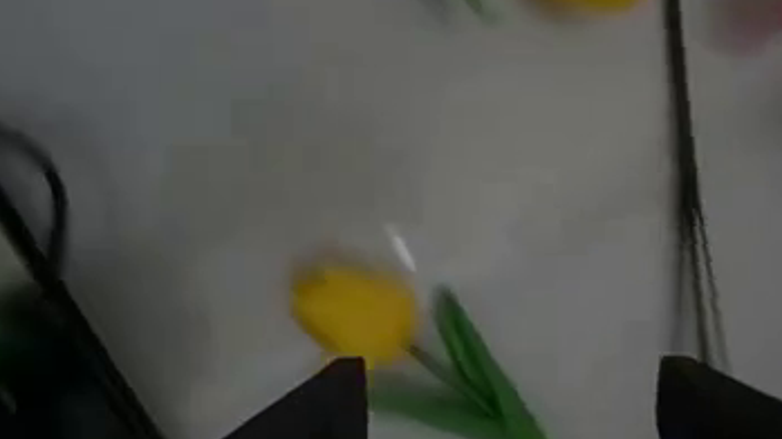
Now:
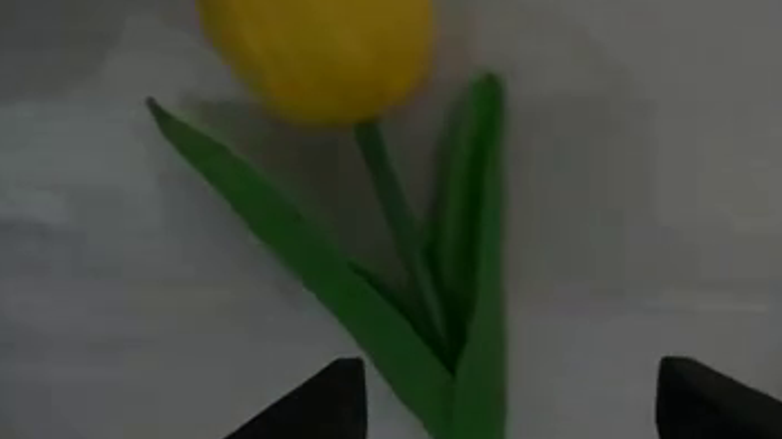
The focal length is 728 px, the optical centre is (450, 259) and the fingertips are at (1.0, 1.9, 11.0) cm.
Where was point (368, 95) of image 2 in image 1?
[404, 340]
